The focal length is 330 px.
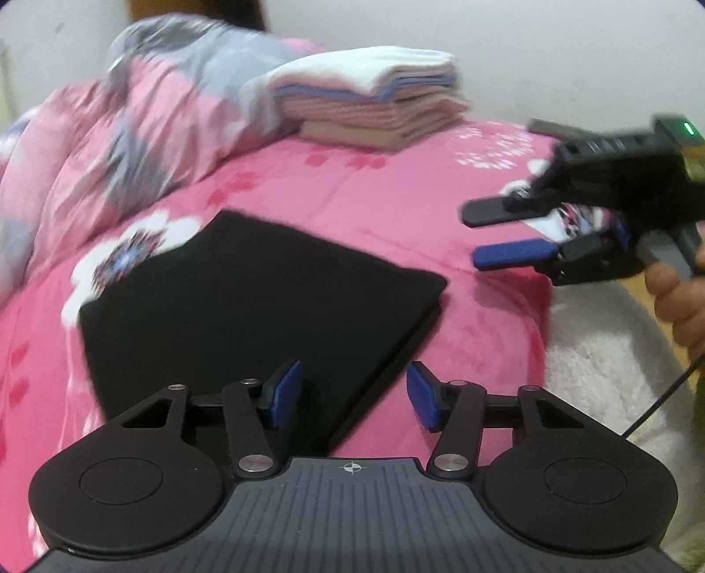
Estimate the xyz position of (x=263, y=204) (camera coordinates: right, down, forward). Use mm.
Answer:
(-110, -105, 385)

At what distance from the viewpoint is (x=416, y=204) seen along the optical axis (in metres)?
0.313

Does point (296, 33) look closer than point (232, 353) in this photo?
No

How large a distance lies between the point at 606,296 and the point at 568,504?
22.3 cm

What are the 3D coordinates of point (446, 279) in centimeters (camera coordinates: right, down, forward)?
(6.0, -0.7, 20.8)

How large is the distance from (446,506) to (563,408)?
0.163 feet

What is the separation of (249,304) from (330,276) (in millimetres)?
61

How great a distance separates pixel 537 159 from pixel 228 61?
0.628 metres

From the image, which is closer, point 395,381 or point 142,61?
point 395,381

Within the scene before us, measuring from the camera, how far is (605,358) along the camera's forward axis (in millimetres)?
168

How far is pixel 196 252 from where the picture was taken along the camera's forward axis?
0.965ft

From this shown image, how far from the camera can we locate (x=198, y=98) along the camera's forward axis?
0.509m

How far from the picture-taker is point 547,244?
18.7 centimetres

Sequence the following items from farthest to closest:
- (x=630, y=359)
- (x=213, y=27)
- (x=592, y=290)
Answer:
(x=213, y=27)
(x=592, y=290)
(x=630, y=359)

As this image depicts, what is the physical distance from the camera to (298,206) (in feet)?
1.175

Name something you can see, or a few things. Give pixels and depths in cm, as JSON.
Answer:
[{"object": "black folded garment", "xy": [246, 300], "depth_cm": 22.9}, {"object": "pink flowered blanket", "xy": [374, 207], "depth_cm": 31.9}]

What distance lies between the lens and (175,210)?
44.5 cm

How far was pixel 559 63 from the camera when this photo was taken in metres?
0.794
